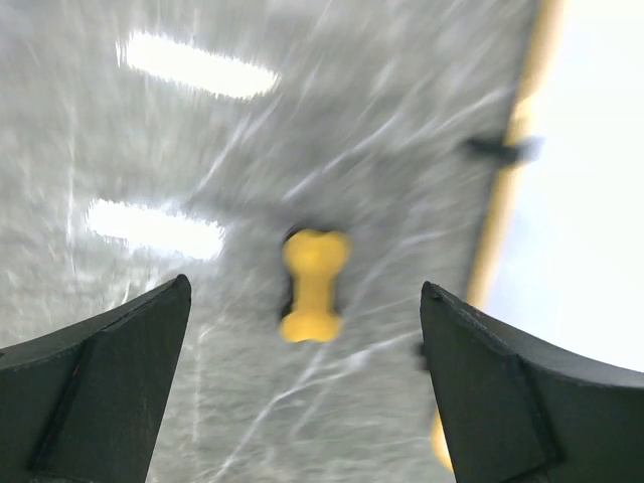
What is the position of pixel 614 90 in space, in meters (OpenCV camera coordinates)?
(0.148, -0.078, 0.197)

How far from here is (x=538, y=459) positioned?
0.231 feet

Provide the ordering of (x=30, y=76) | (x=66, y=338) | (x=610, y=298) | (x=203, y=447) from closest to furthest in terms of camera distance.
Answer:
(x=66, y=338) < (x=30, y=76) < (x=610, y=298) < (x=203, y=447)

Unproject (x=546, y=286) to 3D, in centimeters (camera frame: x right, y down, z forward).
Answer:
(14.5, 2.7, 24.9)

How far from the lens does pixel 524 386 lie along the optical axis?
7.4 cm

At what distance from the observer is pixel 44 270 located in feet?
0.776

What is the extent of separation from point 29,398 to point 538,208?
249mm

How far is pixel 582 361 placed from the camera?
7.5 cm

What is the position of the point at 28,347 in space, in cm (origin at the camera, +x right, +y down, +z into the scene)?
(-6.1, 2.2, 8.2)

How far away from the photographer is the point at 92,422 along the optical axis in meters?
0.084

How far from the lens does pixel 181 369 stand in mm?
270

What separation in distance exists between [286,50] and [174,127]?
76 mm

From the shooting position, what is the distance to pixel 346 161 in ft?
0.790

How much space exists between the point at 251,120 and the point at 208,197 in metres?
0.052

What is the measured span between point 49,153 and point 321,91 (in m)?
0.156

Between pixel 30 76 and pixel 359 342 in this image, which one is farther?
pixel 359 342

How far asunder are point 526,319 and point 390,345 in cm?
9.3

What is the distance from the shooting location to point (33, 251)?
0.232 metres

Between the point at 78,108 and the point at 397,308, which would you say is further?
the point at 397,308

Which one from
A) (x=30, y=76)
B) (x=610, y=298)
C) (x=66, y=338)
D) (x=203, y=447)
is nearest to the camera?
(x=66, y=338)

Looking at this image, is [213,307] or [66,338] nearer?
[66,338]

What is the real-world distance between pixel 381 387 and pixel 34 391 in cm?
26.5

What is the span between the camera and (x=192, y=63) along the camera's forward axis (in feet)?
0.697
